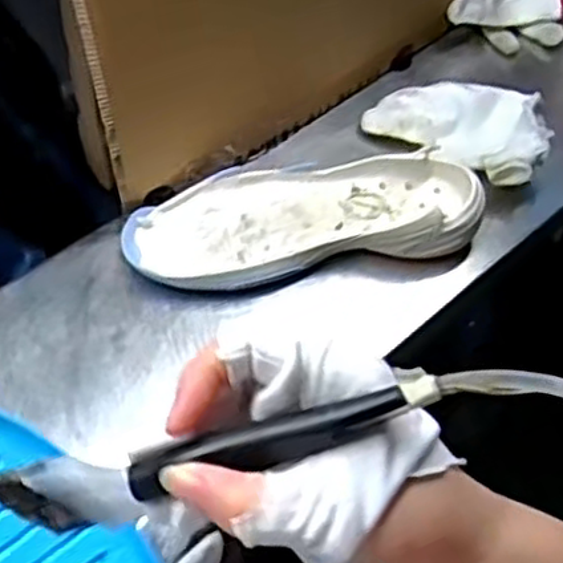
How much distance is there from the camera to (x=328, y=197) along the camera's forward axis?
0.73 meters

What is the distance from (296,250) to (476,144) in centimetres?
21.2

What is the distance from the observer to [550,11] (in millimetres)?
910

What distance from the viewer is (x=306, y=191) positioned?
730 mm

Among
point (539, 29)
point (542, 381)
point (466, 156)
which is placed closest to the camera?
point (542, 381)

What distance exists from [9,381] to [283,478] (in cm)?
39.5

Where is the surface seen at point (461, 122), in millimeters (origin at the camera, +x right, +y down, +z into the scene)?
(165, -145, 782)

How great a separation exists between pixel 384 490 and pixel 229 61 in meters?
0.63

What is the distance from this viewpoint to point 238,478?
292mm

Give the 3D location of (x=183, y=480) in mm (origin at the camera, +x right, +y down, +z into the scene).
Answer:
(-32, 67, 295)

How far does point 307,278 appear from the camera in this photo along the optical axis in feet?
2.34

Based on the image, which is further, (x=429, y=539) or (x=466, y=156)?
(x=466, y=156)

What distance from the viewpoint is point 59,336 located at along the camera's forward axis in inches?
26.00

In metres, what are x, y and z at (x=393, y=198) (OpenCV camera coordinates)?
(0.095, -0.070, 0.727)

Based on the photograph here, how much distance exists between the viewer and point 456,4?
0.85 metres

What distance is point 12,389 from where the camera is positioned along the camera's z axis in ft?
2.07

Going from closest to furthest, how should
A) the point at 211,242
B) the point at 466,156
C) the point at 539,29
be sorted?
the point at 211,242
the point at 466,156
the point at 539,29

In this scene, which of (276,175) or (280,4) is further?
(280,4)

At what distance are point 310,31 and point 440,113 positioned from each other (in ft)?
0.48

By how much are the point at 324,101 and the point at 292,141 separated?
60 millimetres

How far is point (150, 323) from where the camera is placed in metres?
0.67

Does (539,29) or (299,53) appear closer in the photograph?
(299,53)

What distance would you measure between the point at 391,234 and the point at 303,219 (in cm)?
7.5
